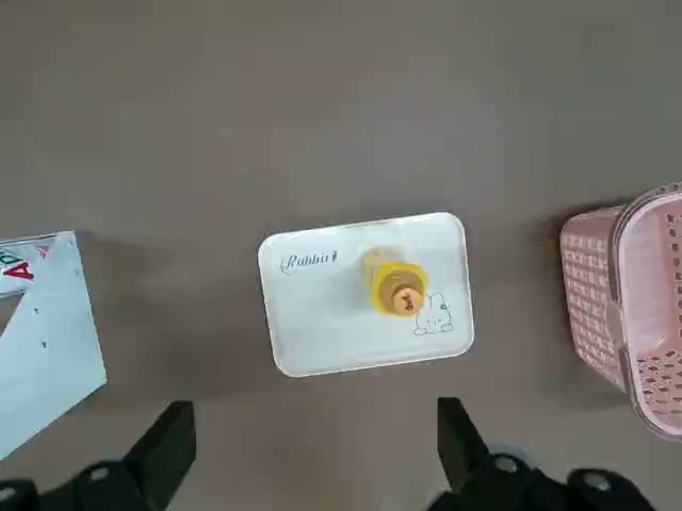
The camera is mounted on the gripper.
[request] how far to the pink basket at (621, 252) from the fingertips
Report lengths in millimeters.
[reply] 432 mm
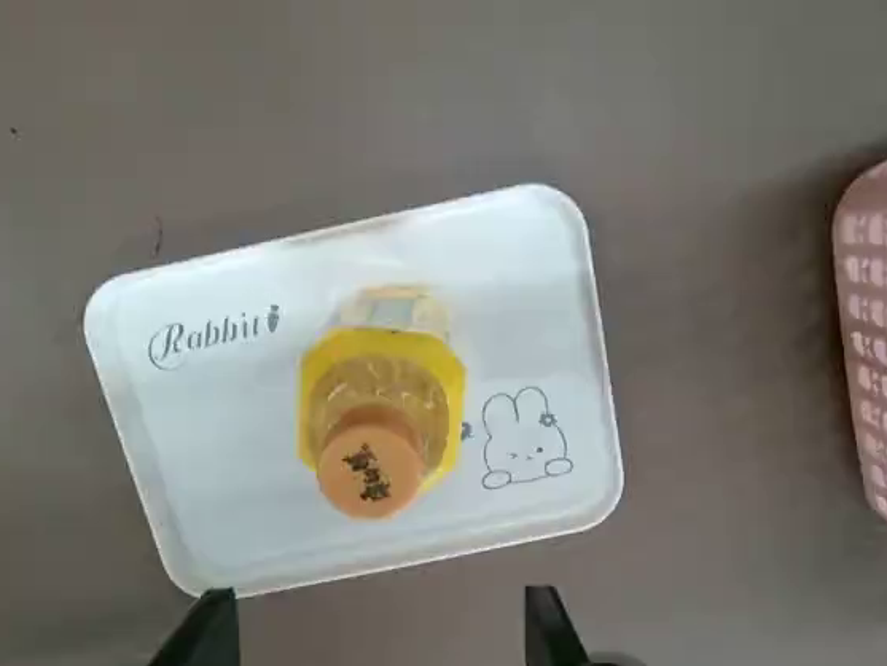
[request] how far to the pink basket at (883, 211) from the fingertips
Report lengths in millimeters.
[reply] 324 mm
